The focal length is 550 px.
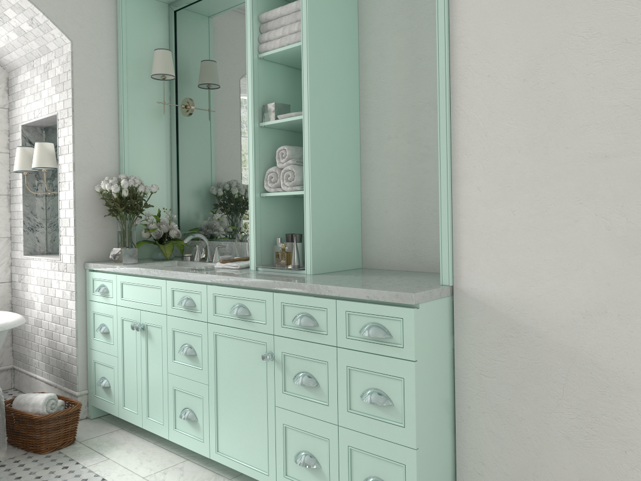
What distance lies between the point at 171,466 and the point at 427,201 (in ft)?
6.99

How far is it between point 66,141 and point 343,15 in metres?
2.27

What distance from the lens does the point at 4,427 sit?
3.42 meters

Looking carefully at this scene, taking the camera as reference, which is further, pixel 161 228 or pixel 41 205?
pixel 41 205

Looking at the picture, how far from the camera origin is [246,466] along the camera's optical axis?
289 centimetres

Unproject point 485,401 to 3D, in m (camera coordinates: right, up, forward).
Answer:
(0.69, -0.77, 2.33)

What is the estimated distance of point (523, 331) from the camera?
222 centimetres

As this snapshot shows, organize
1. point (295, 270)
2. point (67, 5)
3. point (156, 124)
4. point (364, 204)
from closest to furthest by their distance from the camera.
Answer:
point (295, 270), point (364, 204), point (67, 5), point (156, 124)

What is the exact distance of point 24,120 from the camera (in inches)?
180

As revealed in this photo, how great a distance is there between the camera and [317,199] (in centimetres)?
299

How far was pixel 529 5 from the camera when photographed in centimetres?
219

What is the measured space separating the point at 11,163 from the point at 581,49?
14.9 feet

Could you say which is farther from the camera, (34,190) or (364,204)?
(34,190)

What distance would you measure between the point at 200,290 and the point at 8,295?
262 centimetres

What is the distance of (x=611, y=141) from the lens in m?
2.00

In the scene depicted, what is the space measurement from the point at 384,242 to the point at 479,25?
51.2 inches

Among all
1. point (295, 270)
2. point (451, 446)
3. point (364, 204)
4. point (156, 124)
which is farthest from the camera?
point (156, 124)

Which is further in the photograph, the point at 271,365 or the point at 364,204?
the point at 364,204

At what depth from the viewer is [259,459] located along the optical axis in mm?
2833

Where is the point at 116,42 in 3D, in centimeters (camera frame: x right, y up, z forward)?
(-157, 134, 427)

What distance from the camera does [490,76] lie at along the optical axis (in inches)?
90.5

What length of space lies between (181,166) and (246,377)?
2143mm

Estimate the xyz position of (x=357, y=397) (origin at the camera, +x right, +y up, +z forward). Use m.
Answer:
(0.16, -0.78, 2.41)
